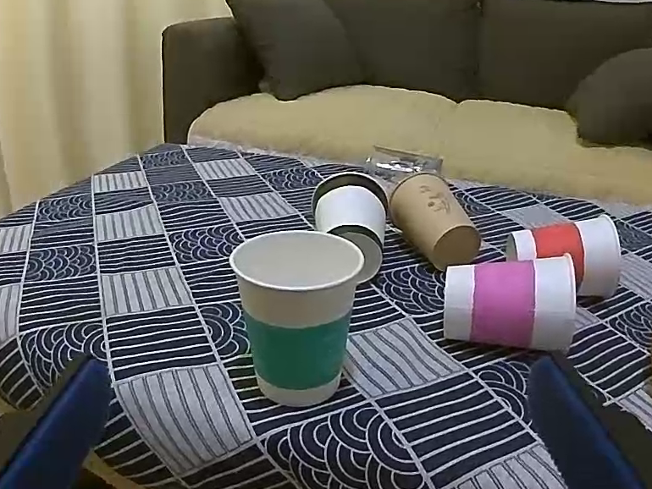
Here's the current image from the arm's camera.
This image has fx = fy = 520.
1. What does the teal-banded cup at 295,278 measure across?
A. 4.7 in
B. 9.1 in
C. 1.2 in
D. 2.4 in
D
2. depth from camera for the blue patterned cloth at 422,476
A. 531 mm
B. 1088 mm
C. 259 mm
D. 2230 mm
C
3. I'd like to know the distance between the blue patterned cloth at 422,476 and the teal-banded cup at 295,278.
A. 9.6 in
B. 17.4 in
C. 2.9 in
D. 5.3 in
D
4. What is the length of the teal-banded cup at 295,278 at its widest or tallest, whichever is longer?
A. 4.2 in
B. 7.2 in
A
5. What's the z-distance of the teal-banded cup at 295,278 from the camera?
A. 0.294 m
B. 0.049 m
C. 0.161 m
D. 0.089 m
A
